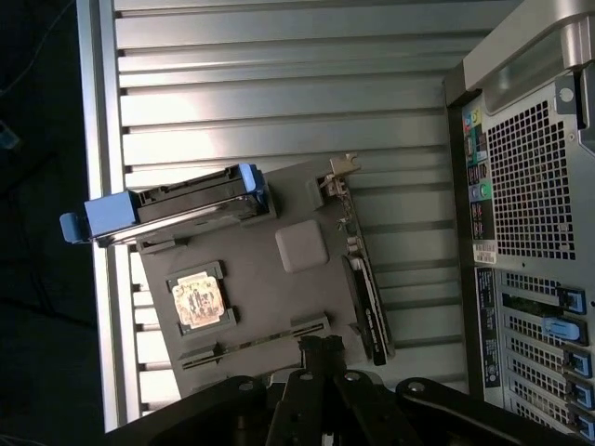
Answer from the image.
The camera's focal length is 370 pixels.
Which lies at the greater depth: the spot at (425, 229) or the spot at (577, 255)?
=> the spot at (425, 229)
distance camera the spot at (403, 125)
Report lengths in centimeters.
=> 38 centimeters
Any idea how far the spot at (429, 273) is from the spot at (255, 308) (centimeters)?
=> 18 centimeters
